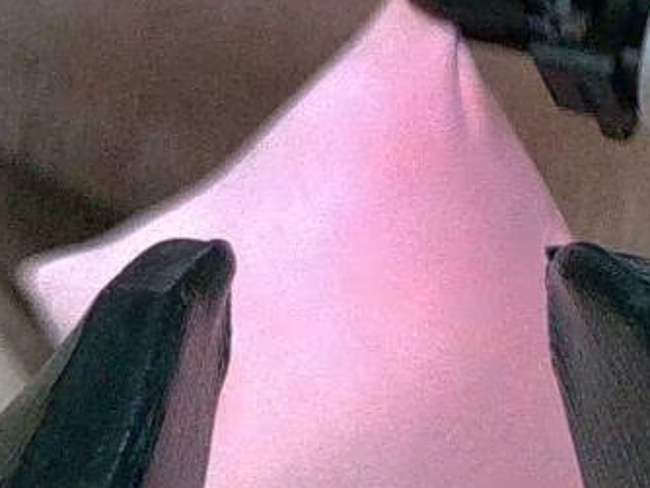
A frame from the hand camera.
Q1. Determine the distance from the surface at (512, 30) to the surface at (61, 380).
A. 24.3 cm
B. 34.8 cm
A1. A.

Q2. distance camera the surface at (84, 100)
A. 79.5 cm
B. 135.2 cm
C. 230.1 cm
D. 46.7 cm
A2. D.

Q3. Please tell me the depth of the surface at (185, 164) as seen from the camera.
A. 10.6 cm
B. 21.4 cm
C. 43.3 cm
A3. C.

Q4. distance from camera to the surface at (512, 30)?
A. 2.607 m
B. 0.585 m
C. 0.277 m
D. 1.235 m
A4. C.

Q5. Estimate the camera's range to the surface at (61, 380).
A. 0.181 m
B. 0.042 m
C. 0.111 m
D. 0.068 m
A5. D.

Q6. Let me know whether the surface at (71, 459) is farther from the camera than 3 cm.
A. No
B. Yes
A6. B.

